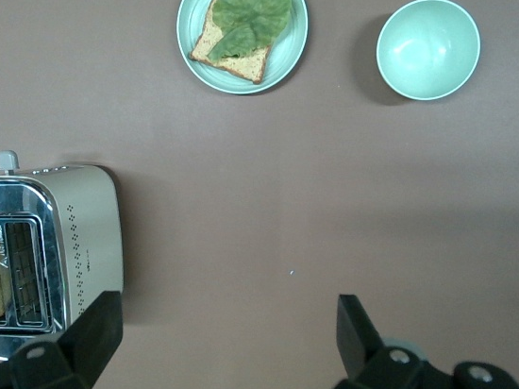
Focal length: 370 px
What's the remaining forward stroke to the toaster at (38, 251), in cm? Tell me briefly. Still 29.6 cm.
Align with the toaster at (38, 251): left or right? Answer in a sentence. Pretty sure it's left.
